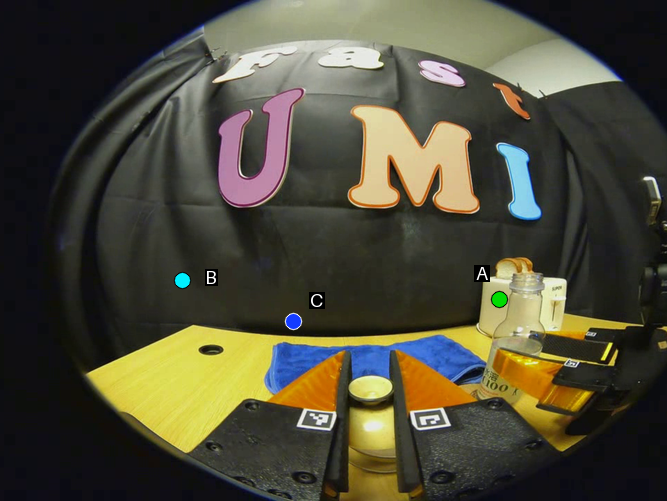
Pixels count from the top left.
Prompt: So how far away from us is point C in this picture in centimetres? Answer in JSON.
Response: {"value_cm": 49.9}

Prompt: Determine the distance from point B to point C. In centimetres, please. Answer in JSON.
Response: {"value_cm": 31.7}

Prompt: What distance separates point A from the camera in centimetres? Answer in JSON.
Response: {"value_cm": 37.2}

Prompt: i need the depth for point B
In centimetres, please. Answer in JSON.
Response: {"value_cm": 47.6}

